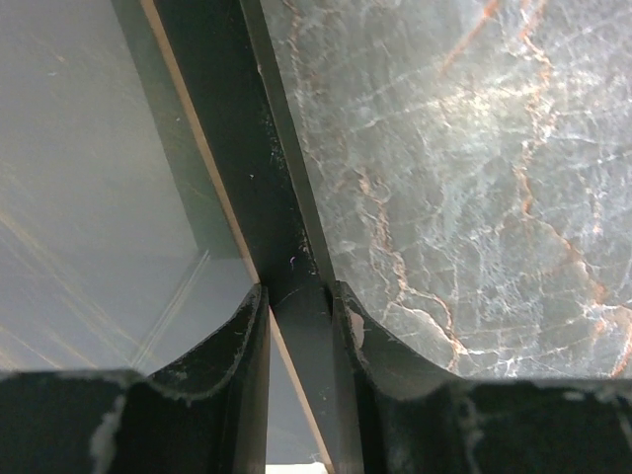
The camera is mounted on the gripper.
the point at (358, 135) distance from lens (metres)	0.130
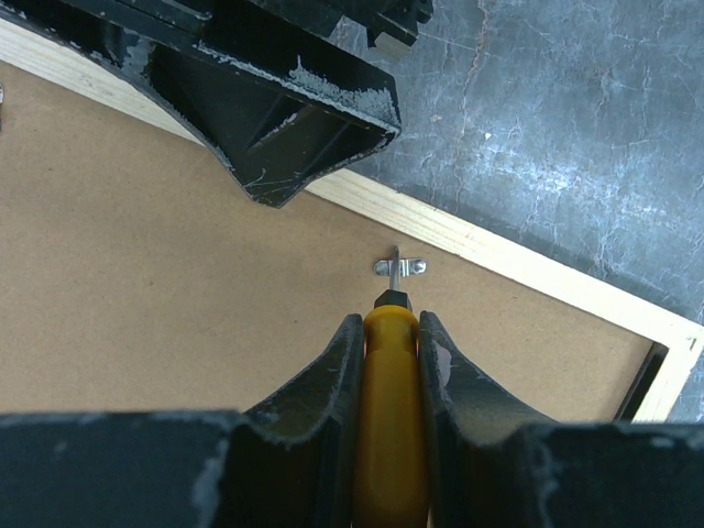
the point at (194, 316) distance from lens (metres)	0.221
